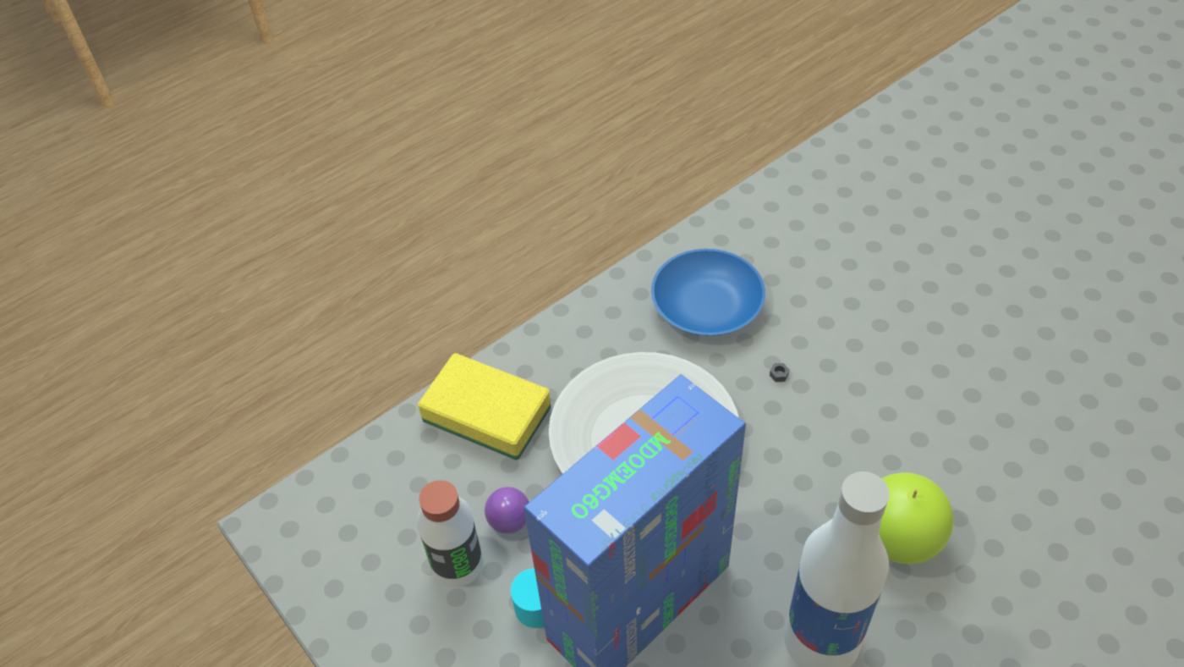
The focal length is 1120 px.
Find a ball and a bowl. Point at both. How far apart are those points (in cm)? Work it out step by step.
Ball: pixel (506, 509), depth ~ 94.3 cm
Bowl: pixel (708, 291), depth ~ 112.8 cm
Difference in the image plane ~ 26.8 cm
Depth difference = 112.8 - 94.3 = 18.5 cm
Distance = sqrt(difference in the image plane**2 + depth difference**2) = sqrt(26.8**2 + 18.5**2) = 32.6 cm
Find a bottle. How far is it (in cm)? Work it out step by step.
Position in the image: (840, 578)
Opposite edges: (801, 561), (885, 581)
Span in pixels = sqrt((885 - 801)**2 + (581 - 561)**2) = 86 px
True span ~ 5.8 cm
Distance from the camera = focal length * true span / span in pixels = 1120 * 5.8 / 86 = 75.5 cm
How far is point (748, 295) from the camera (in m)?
1.116
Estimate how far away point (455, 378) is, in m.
1.042
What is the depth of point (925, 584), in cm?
92.6
